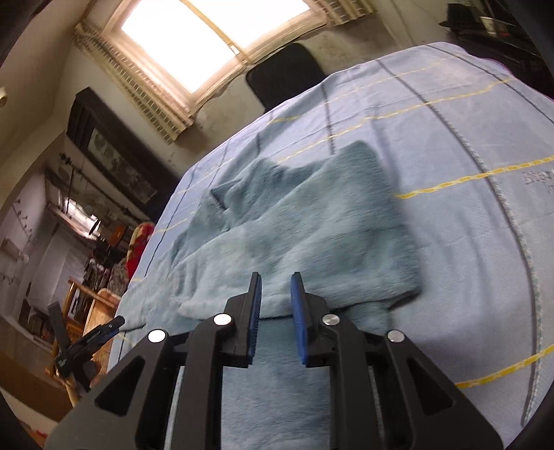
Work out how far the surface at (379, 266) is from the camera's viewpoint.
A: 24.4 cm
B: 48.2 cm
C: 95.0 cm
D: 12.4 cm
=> D
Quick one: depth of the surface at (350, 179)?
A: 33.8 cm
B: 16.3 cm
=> B
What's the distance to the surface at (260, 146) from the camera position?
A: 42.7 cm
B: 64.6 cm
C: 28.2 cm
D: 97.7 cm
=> A
